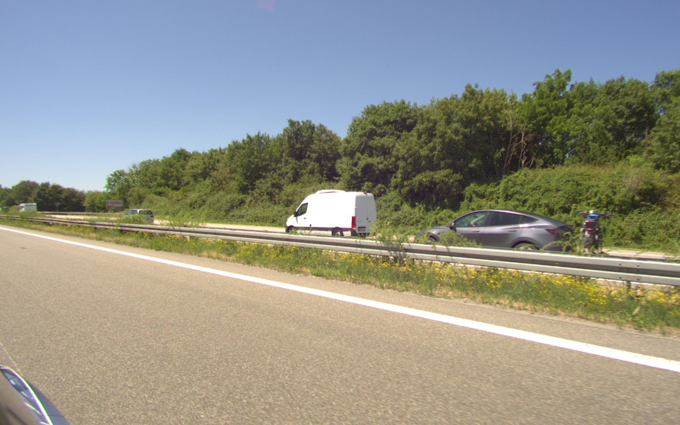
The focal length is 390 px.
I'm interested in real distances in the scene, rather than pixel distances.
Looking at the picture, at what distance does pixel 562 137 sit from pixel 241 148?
5067cm

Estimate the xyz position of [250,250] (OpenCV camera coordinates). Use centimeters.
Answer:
(-277, 114, 1232)

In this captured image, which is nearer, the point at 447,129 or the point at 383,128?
the point at 447,129

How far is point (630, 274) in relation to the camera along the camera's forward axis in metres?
5.72

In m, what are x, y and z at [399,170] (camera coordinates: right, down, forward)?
(5.69, -3.94, 37.29)

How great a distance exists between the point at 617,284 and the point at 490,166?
3085 centimetres

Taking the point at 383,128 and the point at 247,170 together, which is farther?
the point at 247,170

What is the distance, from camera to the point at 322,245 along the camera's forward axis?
10162mm

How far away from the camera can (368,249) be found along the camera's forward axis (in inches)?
360

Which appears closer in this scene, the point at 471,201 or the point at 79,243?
the point at 79,243

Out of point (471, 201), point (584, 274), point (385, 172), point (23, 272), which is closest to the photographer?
point (584, 274)

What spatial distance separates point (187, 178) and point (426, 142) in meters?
53.1

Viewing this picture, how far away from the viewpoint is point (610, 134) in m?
33.0

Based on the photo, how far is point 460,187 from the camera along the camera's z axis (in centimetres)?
3317

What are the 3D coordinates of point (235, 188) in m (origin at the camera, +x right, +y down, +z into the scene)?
(-15.06, -3.33, 57.21)

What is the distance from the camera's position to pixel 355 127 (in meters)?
49.5

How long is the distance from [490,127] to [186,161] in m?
64.6

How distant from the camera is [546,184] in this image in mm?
28301

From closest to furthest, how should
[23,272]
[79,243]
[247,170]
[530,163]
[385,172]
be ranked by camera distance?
[23,272] → [79,243] → [385,172] → [530,163] → [247,170]

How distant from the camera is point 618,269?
5853 mm

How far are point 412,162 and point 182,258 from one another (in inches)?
1027

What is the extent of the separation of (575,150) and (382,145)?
18.1m

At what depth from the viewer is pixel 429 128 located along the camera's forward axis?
114 ft
